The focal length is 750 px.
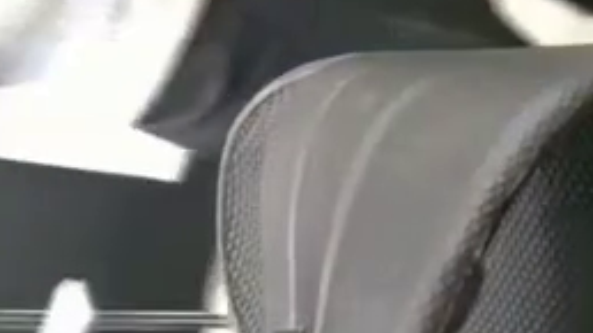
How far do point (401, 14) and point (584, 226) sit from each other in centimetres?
38.5

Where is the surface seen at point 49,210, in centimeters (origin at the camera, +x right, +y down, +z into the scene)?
(-73.2, 12.9, 216.2)

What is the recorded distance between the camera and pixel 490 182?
0.228 ft

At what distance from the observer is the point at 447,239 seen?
70 millimetres

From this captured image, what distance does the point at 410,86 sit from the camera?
0.099 m

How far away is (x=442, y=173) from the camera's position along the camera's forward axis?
0.253ft

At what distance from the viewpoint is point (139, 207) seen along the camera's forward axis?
7.345ft

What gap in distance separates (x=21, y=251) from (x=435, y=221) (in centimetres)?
226.8

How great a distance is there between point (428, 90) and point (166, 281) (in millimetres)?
2299

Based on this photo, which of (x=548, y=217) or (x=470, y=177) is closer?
(x=470, y=177)

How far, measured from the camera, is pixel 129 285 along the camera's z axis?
229.4cm

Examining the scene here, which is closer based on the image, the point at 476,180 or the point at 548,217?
the point at 476,180

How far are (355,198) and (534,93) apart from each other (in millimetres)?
29

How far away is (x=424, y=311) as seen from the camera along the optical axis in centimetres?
7.0

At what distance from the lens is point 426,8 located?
1.641 feet

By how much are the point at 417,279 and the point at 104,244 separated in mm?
2260

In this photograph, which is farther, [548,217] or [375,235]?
[548,217]

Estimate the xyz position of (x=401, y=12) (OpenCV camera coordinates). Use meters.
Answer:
(0.066, -0.098, 0.496)

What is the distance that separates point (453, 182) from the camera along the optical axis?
0.074m

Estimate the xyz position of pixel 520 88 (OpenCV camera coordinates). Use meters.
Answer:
(0.022, -0.008, 0.076)
